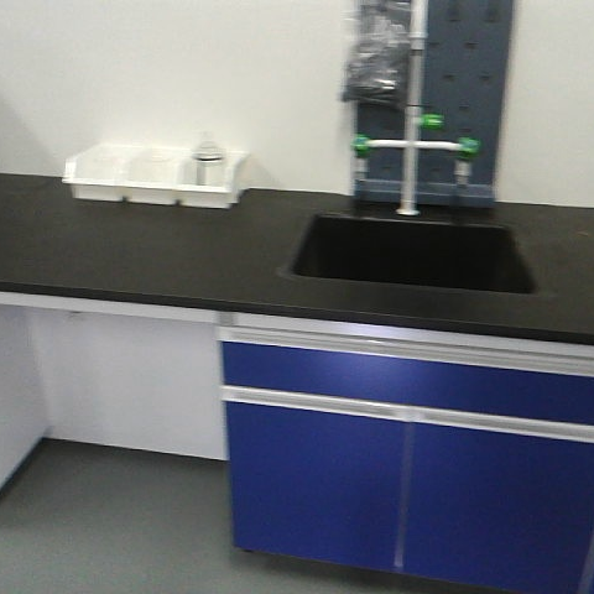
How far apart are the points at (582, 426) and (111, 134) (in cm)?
148.6
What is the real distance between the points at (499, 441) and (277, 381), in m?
0.48
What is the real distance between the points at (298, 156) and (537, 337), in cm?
90.1
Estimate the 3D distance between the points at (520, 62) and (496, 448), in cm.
100.9
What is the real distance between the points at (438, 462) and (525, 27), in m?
1.13
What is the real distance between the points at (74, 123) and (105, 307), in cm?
87.2
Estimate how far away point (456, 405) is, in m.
1.24
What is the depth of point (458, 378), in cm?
121.0
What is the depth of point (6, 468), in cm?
188.0
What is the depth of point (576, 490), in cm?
125.6
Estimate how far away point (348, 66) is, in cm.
159.1
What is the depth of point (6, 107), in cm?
186.4
